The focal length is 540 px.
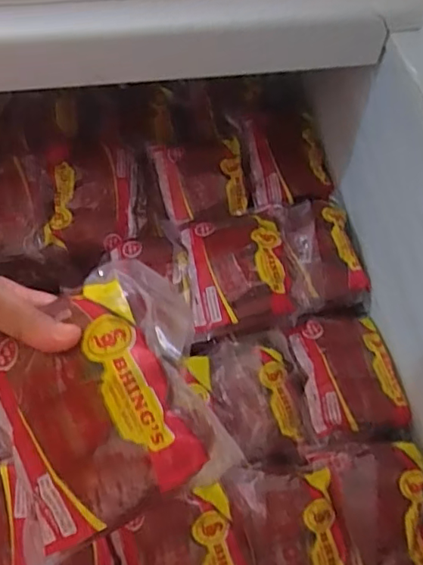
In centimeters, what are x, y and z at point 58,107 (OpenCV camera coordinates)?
(-18.9, -21.6, 66.6)

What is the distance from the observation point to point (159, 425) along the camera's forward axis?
11.50 inches

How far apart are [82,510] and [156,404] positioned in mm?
69

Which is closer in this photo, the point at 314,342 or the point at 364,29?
the point at 364,29

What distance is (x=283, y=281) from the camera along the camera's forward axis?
1.760 feet

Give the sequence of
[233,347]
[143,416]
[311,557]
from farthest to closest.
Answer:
[233,347]
[311,557]
[143,416]

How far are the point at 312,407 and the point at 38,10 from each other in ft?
1.369

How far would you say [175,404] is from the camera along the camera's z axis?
0.999ft

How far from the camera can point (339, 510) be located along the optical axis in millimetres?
470

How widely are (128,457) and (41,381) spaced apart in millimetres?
65

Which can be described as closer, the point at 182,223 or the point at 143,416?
the point at 143,416

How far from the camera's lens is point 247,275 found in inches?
20.72

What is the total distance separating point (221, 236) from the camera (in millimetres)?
555

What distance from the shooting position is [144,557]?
0.432 metres

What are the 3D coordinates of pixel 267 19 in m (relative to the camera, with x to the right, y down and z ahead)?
(0.047, -0.220, 0.453)

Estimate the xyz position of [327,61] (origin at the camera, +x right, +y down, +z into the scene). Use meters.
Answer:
(0.102, -0.194, 0.479)

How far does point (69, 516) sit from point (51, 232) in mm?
356

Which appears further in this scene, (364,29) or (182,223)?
(182,223)

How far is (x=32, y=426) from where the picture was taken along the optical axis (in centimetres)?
30.4

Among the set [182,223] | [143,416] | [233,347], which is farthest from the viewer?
[182,223]

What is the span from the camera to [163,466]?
0.292 m

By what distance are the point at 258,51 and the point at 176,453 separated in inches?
13.37

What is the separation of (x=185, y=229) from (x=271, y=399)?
19.5cm
